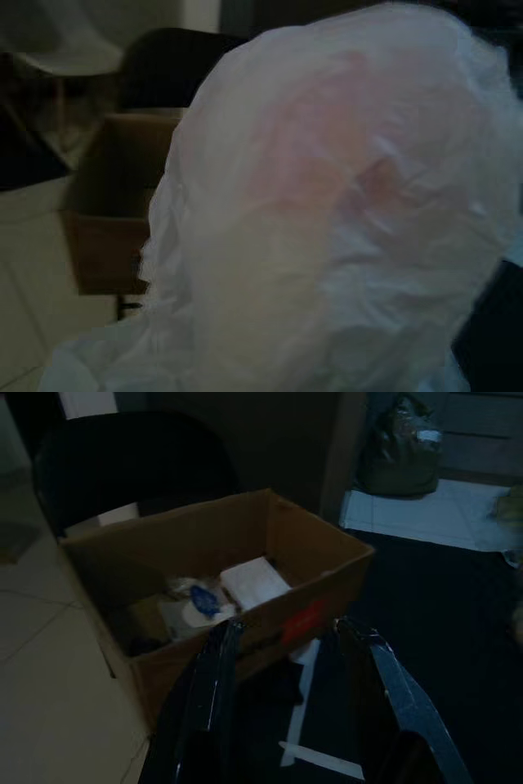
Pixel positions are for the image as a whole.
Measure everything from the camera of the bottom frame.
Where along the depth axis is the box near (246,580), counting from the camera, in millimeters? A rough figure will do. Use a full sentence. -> From the lens, the box near (246,580) is about 682 mm away.
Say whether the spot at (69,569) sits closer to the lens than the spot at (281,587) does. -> yes
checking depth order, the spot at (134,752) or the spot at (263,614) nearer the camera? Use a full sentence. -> Looking at the spot at (134,752) and the spot at (263,614), what sits nearer the lens is the spot at (263,614).
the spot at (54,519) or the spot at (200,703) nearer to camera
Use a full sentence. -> Comparing the spot at (54,519) and the spot at (200,703), the smaller distance from the camera belongs to the spot at (200,703).
